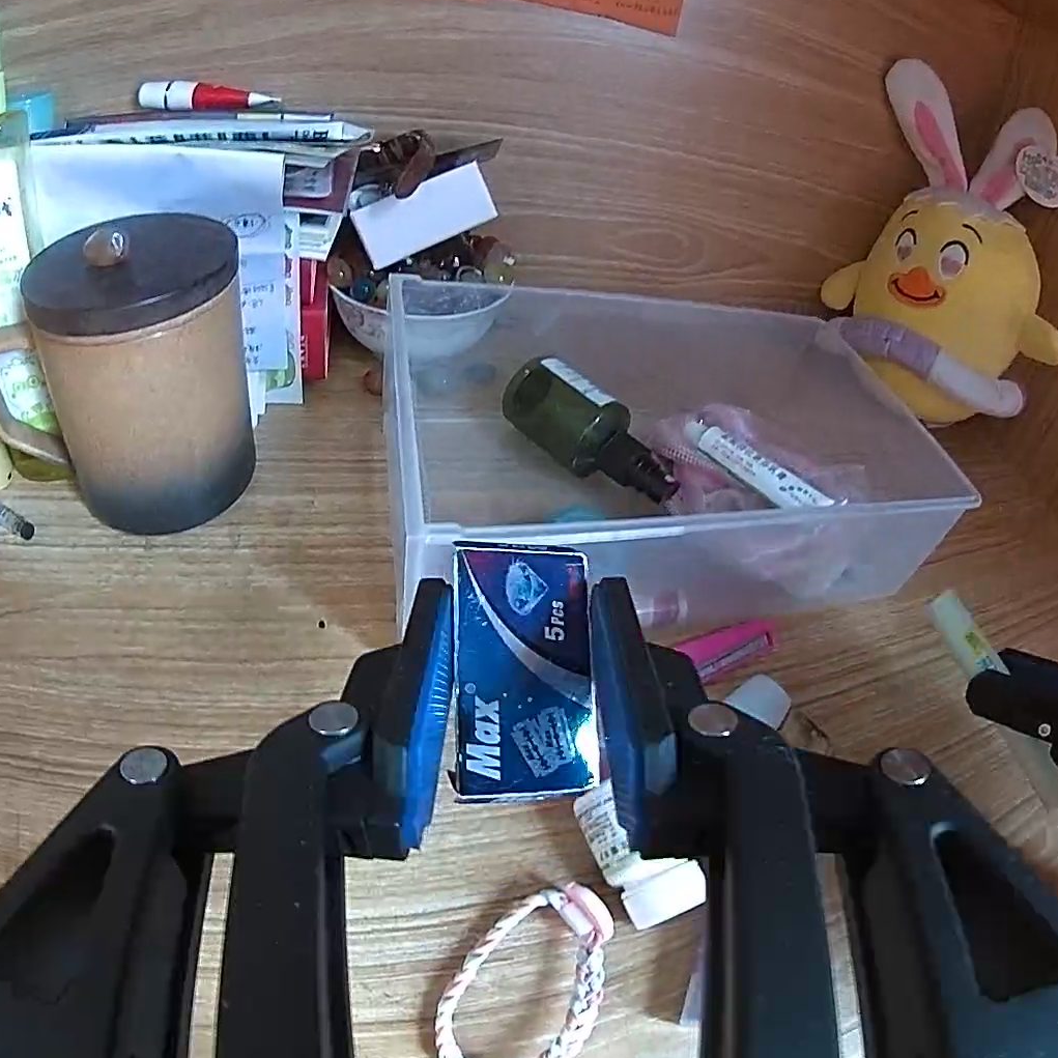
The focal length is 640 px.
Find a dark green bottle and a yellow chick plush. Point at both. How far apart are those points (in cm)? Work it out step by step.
Dark green bottle: pixel (552, 402), depth ≈ 30.0 cm
Yellow chick plush: pixel (943, 299), depth ≈ 36.3 cm
Gap across the image ≈ 28.6 cm
Depth gap = 36.3 - 30.0 = 6.3 cm
Distance = √(gap across the image² + depth gap²) = √(28.6² + 6.3²) = 29.3 cm
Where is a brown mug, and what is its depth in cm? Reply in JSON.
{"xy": [132, 327], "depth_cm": 17.8}
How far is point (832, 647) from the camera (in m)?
0.26
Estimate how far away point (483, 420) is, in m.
0.34
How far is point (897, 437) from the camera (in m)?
0.29
